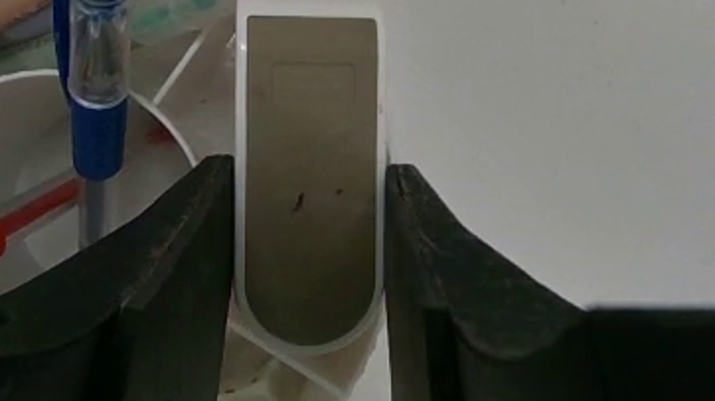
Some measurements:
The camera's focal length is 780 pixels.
Q1. In a straight line, how far is the long white eraser at (311, 135) from the fingertips in m?
A1. Approximately 0.022 m

